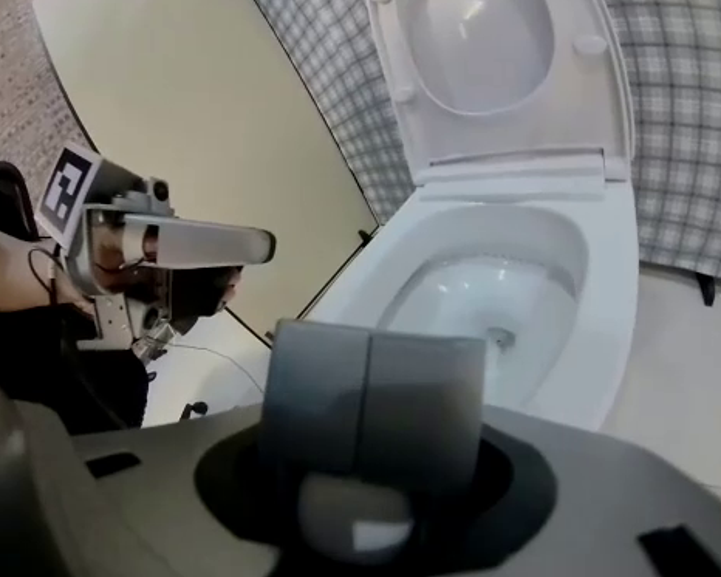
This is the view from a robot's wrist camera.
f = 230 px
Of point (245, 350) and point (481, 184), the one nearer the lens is point (481, 184).
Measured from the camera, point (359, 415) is 65 millimeters away.
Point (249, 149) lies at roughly 826 millimeters from the camera.
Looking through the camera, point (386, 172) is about 937 millimeters away.
